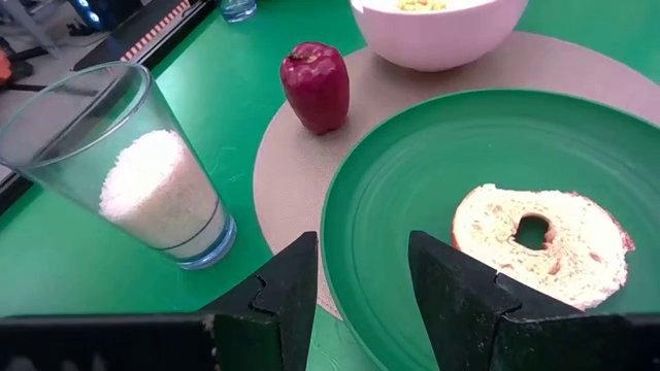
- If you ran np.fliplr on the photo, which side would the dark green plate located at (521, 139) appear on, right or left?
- Left
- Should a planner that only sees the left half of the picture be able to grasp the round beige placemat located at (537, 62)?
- No
